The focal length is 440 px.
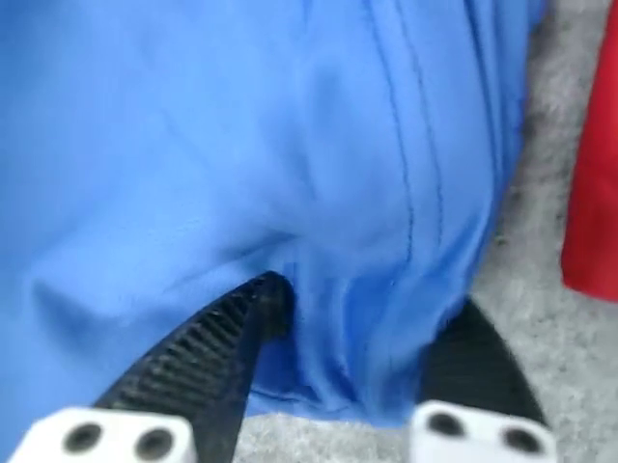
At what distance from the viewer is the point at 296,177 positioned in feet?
0.38

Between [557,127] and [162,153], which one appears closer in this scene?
[557,127]

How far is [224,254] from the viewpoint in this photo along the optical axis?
0.13 metres

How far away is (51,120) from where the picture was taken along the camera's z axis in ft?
0.43

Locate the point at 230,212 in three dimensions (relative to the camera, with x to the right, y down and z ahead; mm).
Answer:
(-21, -4, 128)

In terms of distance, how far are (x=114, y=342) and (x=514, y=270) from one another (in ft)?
0.41

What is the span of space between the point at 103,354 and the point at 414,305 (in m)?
0.11

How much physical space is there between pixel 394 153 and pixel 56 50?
3.92 inches

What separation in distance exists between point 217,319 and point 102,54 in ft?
0.27

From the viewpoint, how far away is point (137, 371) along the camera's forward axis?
9.2 cm

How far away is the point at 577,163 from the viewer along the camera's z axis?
9.4 cm

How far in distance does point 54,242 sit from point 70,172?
0.03 meters

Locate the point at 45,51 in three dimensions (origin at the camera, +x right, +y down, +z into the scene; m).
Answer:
(-0.073, -0.049, 0.125)

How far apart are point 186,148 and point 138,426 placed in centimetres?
7.7

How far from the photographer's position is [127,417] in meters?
0.08

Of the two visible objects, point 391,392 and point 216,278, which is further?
point 216,278

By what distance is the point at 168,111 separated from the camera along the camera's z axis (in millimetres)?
127

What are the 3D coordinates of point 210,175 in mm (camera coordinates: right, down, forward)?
(-27, -14, 127)

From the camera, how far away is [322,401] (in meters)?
0.12

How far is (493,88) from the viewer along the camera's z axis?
9.5 cm

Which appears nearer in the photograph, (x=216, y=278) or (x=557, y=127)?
(x=557, y=127)
